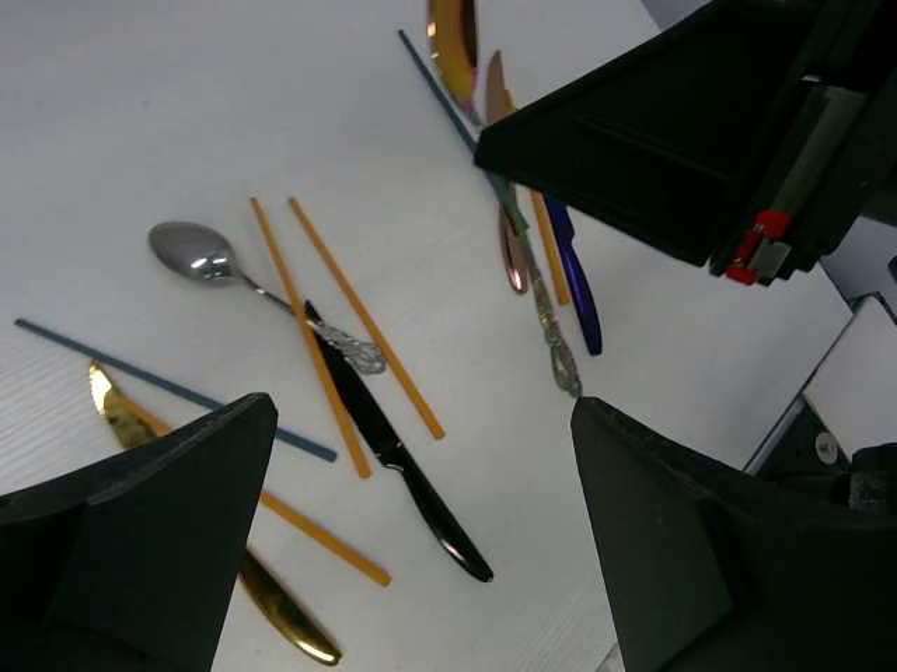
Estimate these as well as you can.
Along the gripper's pointing direction, the thin blue stick seen at column 168, row 385 lies ahead of the fingertips by 9.5 cm.
To be in line with the black knife seen at column 400, row 469, the fingertips should slide 2.2 cm left.
From the viewpoint of this photo, the gold knife seen at column 288, row 616 is 30.5 cm away.
Ignoring sideways offset, the black knife seen at column 400, row 469 is ahead of the fingertips along the approach axis by 7.8 cm.
The left/right displacement of the thin blue stick seen at column 168, row 385 relative to the tool tip is 15.0 cm left.
